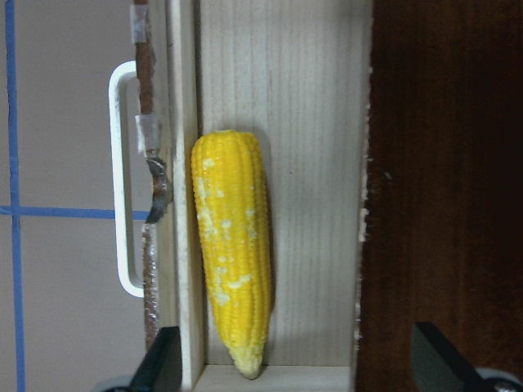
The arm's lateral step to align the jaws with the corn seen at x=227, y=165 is 0.036 m left.
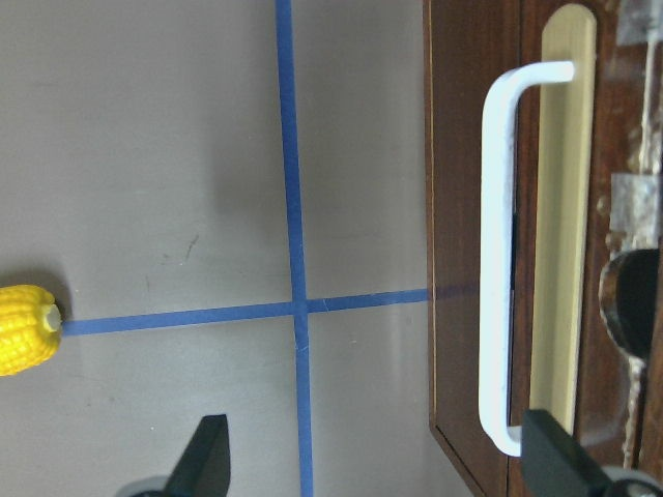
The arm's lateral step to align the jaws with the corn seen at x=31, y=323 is 0.183 m left.
